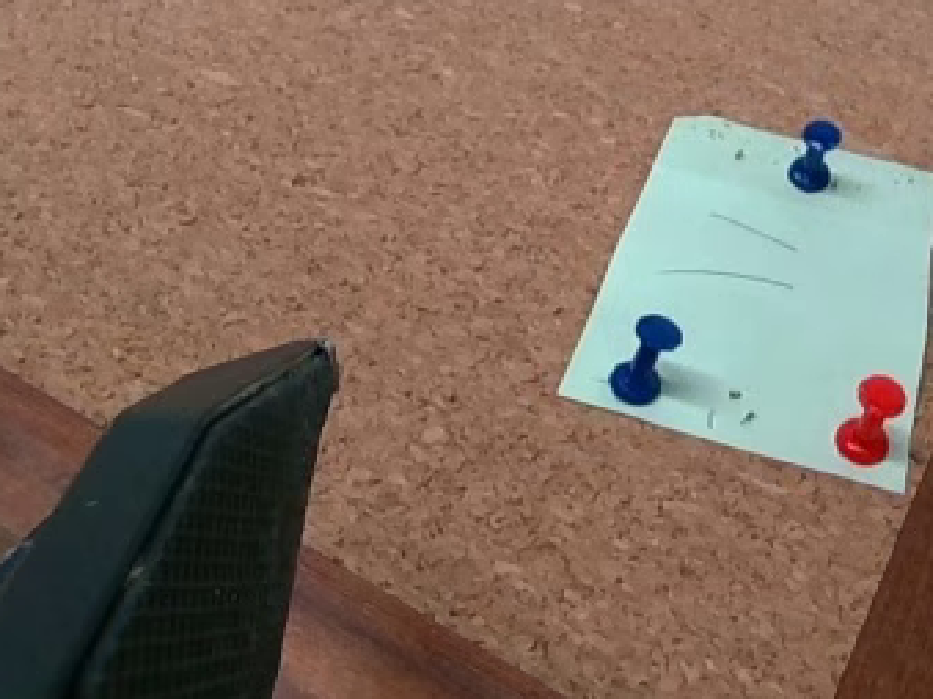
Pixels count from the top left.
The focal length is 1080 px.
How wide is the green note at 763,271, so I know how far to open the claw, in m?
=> 0.050
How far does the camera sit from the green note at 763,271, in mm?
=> 174
